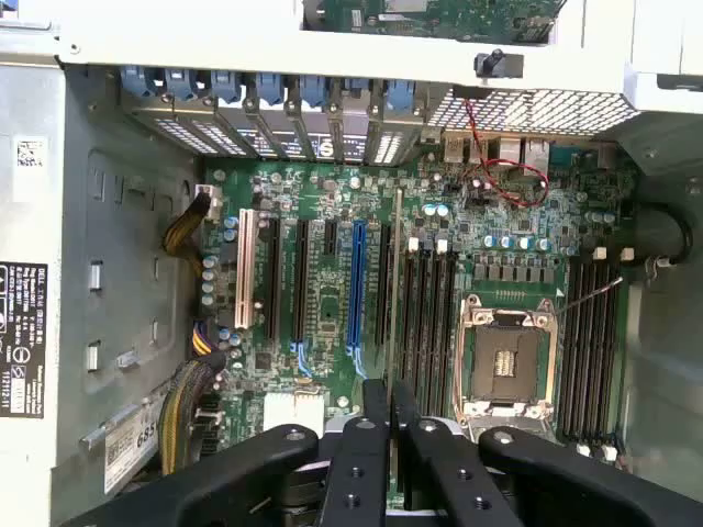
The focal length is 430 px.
Prompt: Depth comparison between the point at (271, 144) and the point at (221, 299): which is farther?
(A) the point at (221, 299) (B) the point at (271, 144)
Response: A

Prompt: Tell me if the point at (681, 395) is farther away than the point at (620, 75).
(A) Yes (B) No
Response: A

Prompt: The point at (147, 460) nearer to the lens than the point at (95, 400)?
(A) Yes (B) No
Response: B

